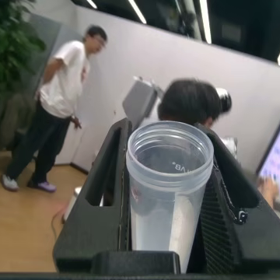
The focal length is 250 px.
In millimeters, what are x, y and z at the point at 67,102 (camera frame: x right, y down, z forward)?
(-638, -332, 2229)

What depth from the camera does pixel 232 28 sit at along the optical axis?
4.625 meters

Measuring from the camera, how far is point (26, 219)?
185.6 cm

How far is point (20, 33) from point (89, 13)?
50.87 inches

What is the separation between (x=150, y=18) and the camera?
16.419ft

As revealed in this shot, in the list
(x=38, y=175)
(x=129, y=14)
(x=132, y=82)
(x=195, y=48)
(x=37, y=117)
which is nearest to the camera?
(x=37, y=117)

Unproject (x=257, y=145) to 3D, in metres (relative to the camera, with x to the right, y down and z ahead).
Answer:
(1.257, 0.062, 2.671)

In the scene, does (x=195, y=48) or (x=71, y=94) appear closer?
(x=71, y=94)

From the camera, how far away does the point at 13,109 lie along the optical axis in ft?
7.911

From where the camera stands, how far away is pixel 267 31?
4.178 meters

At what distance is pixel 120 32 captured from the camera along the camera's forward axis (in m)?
3.450

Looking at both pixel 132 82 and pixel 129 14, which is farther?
pixel 129 14

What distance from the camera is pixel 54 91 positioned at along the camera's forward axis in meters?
2.161

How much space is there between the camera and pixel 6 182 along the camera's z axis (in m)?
2.181

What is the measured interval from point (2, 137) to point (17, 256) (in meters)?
1.214

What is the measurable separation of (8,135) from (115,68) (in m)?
1.698

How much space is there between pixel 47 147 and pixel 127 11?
11.816ft
